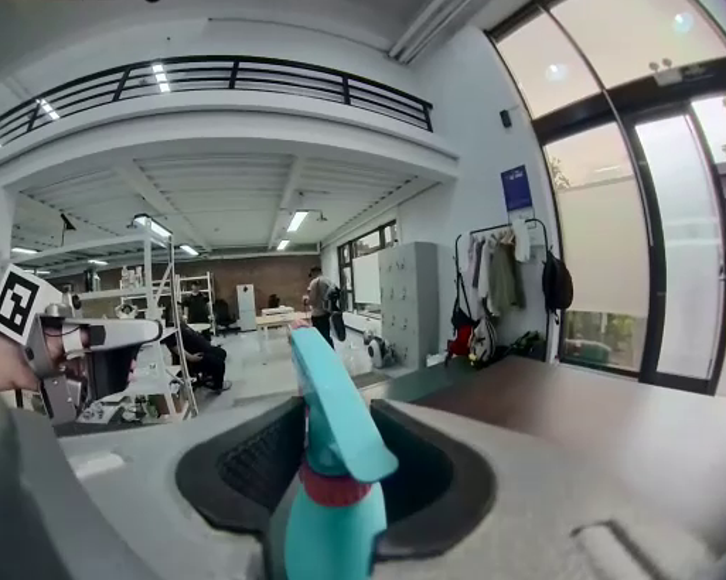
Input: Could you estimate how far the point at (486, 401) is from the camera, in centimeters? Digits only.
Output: 44.2
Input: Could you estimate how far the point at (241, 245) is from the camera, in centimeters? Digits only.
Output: 475.1
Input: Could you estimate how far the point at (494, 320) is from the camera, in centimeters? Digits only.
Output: 221.4
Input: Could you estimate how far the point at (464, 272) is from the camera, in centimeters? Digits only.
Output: 230.8
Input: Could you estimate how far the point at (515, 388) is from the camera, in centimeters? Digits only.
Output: 47.3
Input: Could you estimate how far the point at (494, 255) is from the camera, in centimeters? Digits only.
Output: 180.2
